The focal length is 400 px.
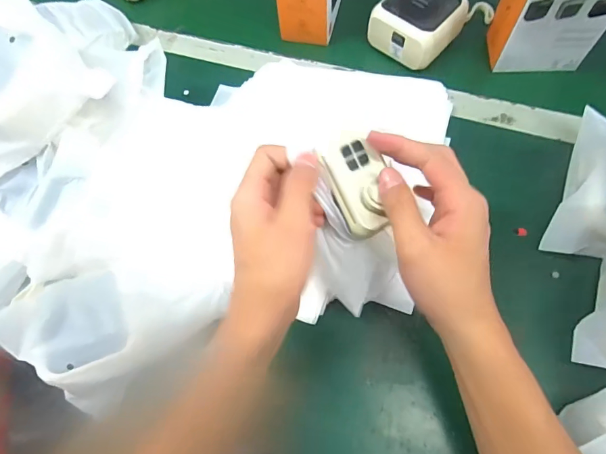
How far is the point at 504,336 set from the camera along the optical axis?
0.275 metres

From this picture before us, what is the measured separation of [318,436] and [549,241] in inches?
11.16

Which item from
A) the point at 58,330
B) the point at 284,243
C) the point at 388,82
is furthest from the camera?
the point at 388,82

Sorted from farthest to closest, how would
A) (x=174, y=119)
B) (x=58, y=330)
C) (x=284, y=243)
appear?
(x=174, y=119) → (x=58, y=330) → (x=284, y=243)

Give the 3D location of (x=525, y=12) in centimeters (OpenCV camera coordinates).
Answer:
(23.2, -22.4, 42.4)

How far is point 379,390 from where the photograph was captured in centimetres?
35.7

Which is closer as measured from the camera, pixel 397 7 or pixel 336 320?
pixel 336 320

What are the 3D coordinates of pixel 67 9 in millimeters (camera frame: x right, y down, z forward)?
(-292, -269, 502)

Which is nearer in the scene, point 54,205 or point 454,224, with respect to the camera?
point 454,224

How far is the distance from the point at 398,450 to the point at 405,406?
0.037 meters

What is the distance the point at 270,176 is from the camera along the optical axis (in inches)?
11.60

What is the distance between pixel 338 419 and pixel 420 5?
0.464m

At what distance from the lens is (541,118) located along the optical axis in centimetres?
45.5

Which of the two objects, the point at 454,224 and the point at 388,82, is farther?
the point at 388,82

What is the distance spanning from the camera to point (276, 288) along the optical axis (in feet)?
0.875

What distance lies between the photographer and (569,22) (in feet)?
1.416

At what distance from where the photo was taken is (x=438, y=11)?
18.47 inches

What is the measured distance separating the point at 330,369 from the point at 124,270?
210 mm

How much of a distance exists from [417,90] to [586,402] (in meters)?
0.360

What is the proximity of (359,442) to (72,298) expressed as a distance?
284mm

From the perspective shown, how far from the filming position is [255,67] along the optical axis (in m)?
0.510

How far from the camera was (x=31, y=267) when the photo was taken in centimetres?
33.9

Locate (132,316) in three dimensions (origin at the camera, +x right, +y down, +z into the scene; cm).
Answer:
(-14.8, 7.8, 34.1)
